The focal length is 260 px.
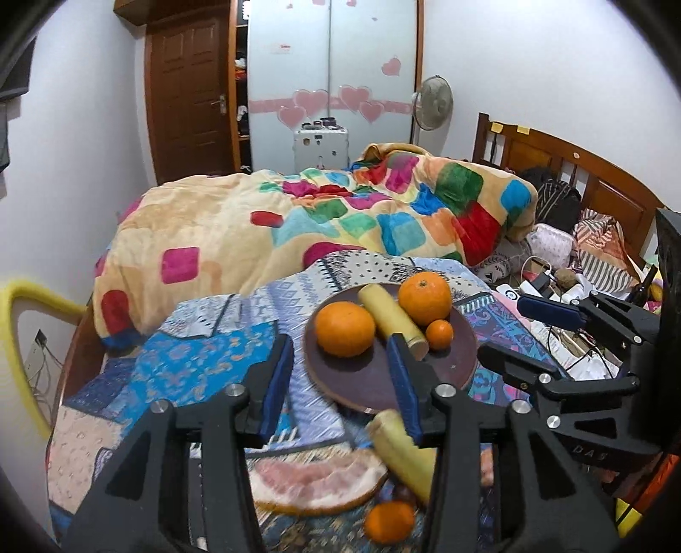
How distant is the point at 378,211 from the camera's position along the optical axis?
0.655 meters

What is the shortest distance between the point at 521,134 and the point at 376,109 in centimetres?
118.4

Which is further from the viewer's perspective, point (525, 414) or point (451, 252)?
point (451, 252)

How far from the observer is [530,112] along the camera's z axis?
95.7cm

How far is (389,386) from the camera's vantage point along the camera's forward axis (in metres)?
0.241

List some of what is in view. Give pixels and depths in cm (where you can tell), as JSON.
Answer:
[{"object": "pink-fleshed fruit slice", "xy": [315, 480], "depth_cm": 15.5}, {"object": "dark brown plate", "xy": [369, 383], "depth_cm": 24.5}, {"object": "colourful quilt", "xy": [340, 222], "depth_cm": 62.6}, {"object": "small orange", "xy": [388, 520]}]

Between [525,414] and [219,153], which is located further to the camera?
[219,153]

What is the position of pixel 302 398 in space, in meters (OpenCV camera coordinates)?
(-0.038, 0.122, 0.236)

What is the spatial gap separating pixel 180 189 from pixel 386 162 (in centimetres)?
76.8

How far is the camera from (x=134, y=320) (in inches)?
17.76

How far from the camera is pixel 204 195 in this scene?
672mm

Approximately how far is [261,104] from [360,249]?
1714 mm

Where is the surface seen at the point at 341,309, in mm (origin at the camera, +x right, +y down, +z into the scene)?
(0, 35, 265)

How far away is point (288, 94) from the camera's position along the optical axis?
1.581 meters

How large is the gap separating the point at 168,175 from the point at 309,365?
2.692m

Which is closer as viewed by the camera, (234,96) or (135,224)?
(135,224)

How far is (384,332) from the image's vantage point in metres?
0.277

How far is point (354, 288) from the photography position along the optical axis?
13.74 inches
